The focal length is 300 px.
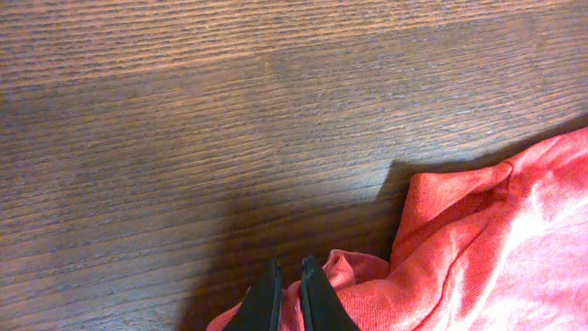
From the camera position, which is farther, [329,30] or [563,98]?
[563,98]

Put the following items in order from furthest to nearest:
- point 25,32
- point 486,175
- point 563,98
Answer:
1. point 563,98
2. point 486,175
3. point 25,32

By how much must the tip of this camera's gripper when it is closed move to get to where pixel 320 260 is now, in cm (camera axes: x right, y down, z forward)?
(1.4, 1.5, 5.8)

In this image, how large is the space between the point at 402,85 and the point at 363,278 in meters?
0.099

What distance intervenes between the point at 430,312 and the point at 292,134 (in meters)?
0.102

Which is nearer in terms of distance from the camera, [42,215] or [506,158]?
[42,215]

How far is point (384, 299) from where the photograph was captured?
12.5 cm

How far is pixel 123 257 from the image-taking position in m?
0.133

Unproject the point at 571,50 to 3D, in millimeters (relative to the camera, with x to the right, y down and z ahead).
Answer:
(162, -68, 174)

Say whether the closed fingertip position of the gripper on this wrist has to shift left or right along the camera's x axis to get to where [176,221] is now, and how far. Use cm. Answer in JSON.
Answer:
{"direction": "left", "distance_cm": 5.4}

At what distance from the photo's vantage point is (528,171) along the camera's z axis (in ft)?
0.530

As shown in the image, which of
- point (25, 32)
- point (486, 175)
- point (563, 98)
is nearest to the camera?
point (25, 32)

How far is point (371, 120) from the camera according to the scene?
0.152 meters

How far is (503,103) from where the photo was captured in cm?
16.8

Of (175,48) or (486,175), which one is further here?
(486,175)

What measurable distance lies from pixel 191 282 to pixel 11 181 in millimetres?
86

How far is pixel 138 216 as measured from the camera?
13.4 centimetres

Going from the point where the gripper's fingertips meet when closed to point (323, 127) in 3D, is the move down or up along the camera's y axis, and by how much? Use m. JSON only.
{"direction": "up", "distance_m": 0.053}

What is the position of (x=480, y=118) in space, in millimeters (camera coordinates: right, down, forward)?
(103, -27, 165)

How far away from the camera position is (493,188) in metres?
0.158

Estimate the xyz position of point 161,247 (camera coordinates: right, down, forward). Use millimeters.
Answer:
(-62, 37, 137)

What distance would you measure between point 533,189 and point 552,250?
0.137 ft

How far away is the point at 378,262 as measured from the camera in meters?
0.147

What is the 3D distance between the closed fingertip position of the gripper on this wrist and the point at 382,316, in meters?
0.053

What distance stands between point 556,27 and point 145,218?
0.245 meters

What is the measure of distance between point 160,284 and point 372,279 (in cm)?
10.0

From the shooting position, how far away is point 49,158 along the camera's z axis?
12.4 cm
